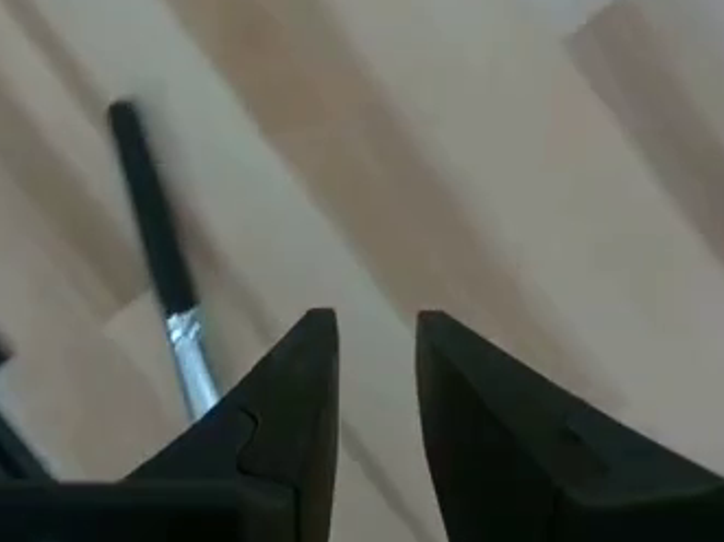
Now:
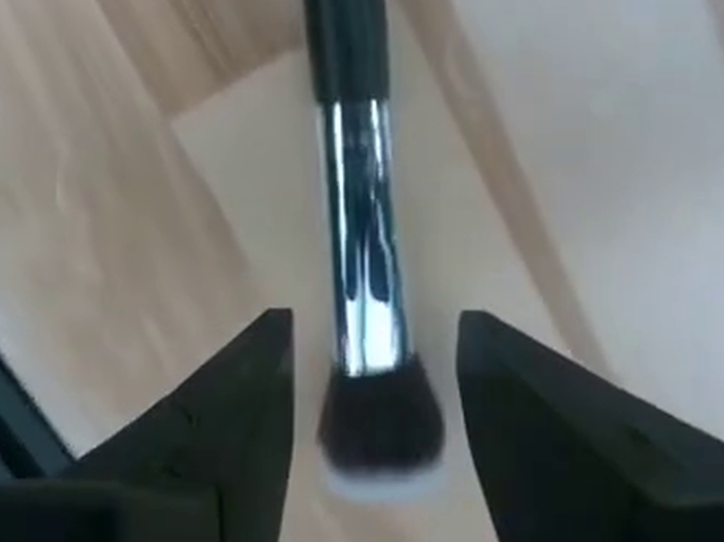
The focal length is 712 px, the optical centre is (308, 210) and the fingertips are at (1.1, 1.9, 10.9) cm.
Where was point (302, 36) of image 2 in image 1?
[151, 280]
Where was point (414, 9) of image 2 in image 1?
[209, 264]
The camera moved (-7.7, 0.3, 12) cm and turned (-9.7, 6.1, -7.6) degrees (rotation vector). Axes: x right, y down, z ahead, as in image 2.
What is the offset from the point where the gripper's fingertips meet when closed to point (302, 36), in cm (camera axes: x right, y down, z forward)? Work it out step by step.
Match in image 1: (151, 280)
Lens distortion: small
With the camera's turn undone = (151, 280) rotated by (9.7, -6.1, 7.6) degrees = (69, 132)
Shift in x = 69 − 302 = -233 px
Pixels from centre = 69 − 308 = -239 px
Depth = (focal length × move right − pixels from centre × move ahead) ÷ shift = (712 × (-7.7) − (-239) × 12) ÷ (-233) = (-5482.4 − (-2868)) ÷ (-233) = -2614.4 ÷ (-233) = 11.2 cm
Right of the camera = (x − centre x) × depth ÷ focal length = (302 − 308) × 11.2 ÷ 712 = -0.1 cm
Down from the camera = (y − centre y) × depth ÷ focal length = (36 − 210) × 11.2 ÷ 712 = -2.7 cm
From the fingertips = (right, down, depth) − fingertips = (-0.1, -2.7, 11.2) − (1.1, 1.9, 10.9) = (-1.2, -4.6, 0.3) cm
Between the fingers? no
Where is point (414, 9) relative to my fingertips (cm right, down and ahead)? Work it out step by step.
Match in image 1: (209, 264)
Lens distortion: small
With the camera's turn undone = (209, 264) rotated by (9.7, -6.1, 7.6) degrees = (132, 124)
Shift in x = 132 − 414 = -282 px
Pixels from centre = 132 − 308 = -176 px
Depth = (focal length × move right − pixels from centre × move ahead) ÷ shift = (712 × (-7.7) − (-176) × 12) ÷ (-282) = (-5482.4 − (-2112)) ÷ (-282) = -3370.4 ÷ (-282) = 12.0 cm
Right of the camera = (x − centre x) × depth ÷ focal length = (414 − 308) × 12.0 ÷ 712 = 1.8 cm
Down from the camera = (y − centre y) × depth ÷ focal length = (9 − 210) × 12.0 ÷ 712 = -3.4 cm
From the fingertips = (right, down, depth) − fingertips = (1.8, -3.4, 12.0) − (1.1, 1.9, 10.9) = (0.7, -5.3, 1.1) cm
Between the fingers? no
